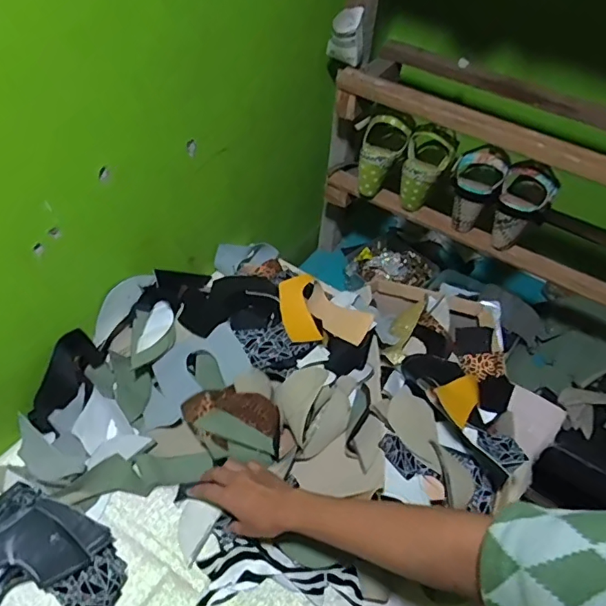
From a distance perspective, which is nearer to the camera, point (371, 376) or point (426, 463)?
point (426, 463)

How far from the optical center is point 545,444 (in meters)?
0.761

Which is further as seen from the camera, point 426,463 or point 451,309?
point 451,309

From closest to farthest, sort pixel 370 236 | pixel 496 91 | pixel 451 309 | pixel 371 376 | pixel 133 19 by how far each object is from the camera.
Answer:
pixel 133 19 < pixel 371 376 < pixel 451 309 < pixel 496 91 < pixel 370 236

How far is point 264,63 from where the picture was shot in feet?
2.649

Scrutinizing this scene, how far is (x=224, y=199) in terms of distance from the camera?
2.851 feet

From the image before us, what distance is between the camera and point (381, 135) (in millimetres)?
1010

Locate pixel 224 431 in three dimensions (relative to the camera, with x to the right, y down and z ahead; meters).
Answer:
(-0.099, 0.162, 0.640)

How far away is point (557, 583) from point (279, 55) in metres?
0.791

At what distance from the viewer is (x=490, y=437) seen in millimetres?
643

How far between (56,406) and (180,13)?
52.9 cm

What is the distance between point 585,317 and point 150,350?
0.879 m

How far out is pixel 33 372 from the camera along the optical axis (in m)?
0.673

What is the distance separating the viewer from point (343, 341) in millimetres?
723

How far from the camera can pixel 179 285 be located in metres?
0.821

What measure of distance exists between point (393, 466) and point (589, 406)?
52.1 cm

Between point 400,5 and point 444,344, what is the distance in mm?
983

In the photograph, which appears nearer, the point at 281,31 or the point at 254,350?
the point at 254,350

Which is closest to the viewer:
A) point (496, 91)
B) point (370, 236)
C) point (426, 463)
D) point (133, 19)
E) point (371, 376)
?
point (133, 19)

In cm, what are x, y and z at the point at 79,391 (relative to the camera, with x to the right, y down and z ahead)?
(-30.2, 12.0, 68.5)

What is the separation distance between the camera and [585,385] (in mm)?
1000

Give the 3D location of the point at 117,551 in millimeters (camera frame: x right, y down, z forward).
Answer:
(-228, 306, 625)

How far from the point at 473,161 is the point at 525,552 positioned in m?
0.663
